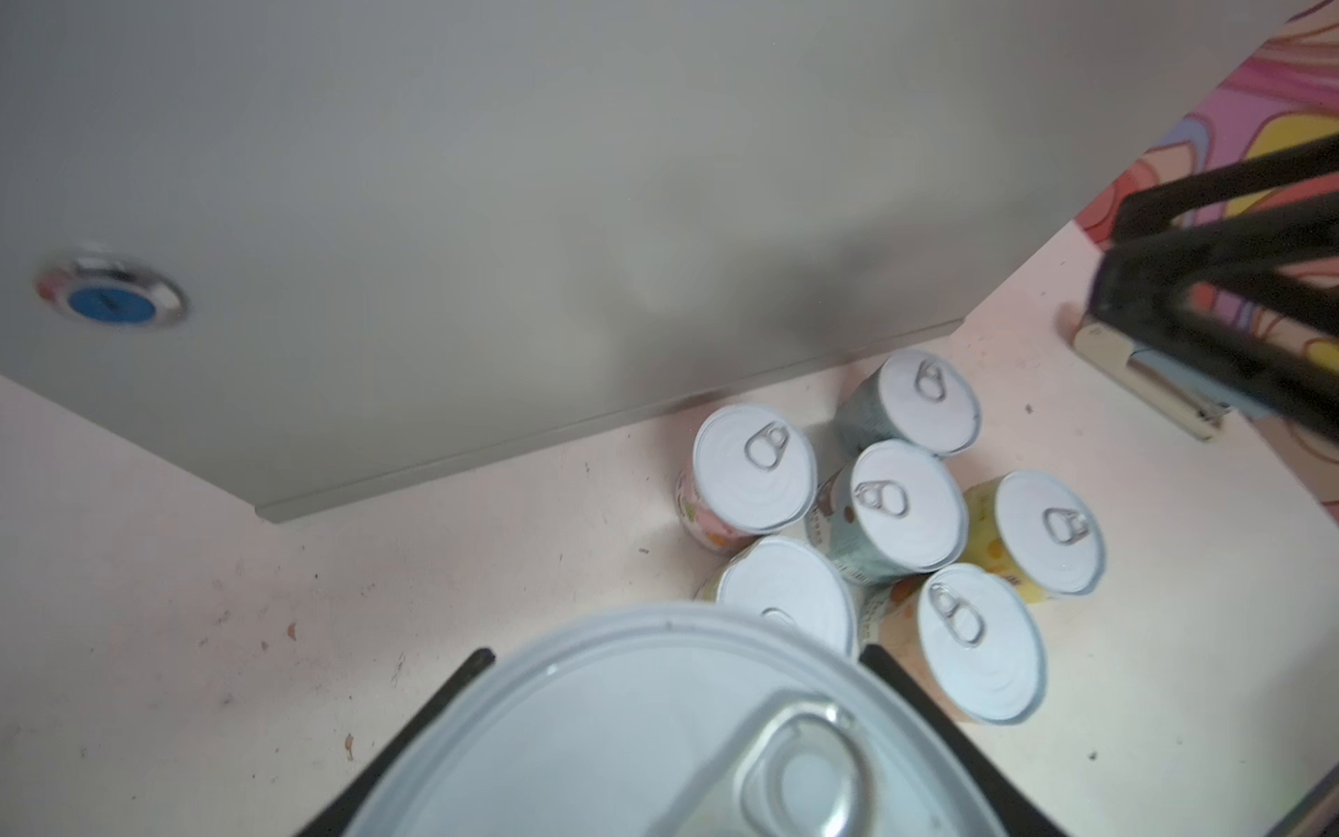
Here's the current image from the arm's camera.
Could you tell me the width of the pink-labelled can located at (746, 489)?
[A] 7.3 cm
[B] 4.0 cm
[C] 13.5 cm
[D] 24.9 cm
A
the depth at the pink-labelled can located at (746, 489)?
[A] 53.2 cm
[B] 106.5 cm
[C] 26.5 cm
[D] 213.4 cm
C
How far is the pink-labelled can located at (746, 489) to the yellow can located at (1034, 536)?
[A] 5.0 cm
[B] 9.6 cm
[C] 18.4 cm
[D] 35.1 cm
C
